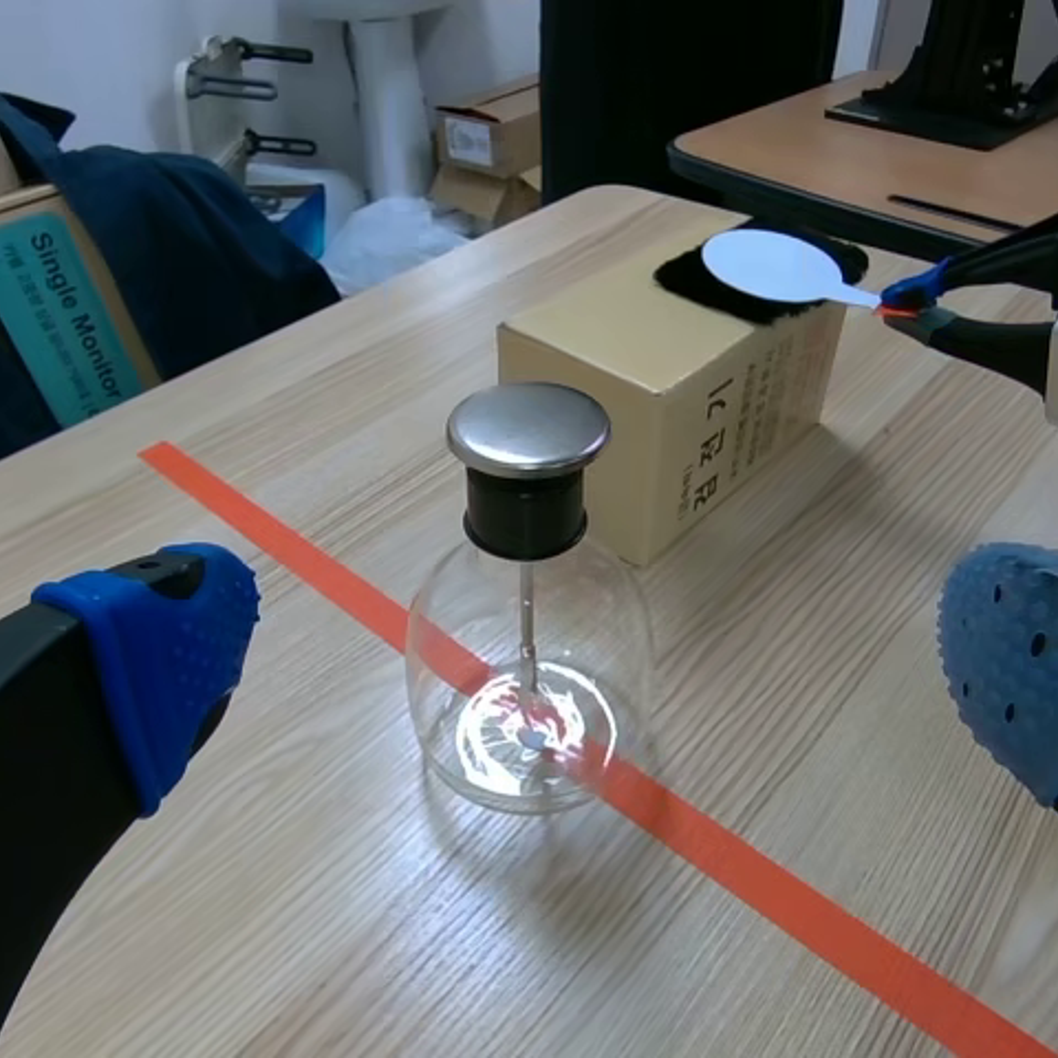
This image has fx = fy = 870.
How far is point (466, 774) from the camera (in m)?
0.324
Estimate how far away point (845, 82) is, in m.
1.019
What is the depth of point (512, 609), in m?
0.287
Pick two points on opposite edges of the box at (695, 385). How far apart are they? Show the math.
True span ≈ 13.0 cm
Endpoints: (625, 263), (748, 477)
Apparent span = √((748 − 625)² + (477 − 263)²) = 247 px
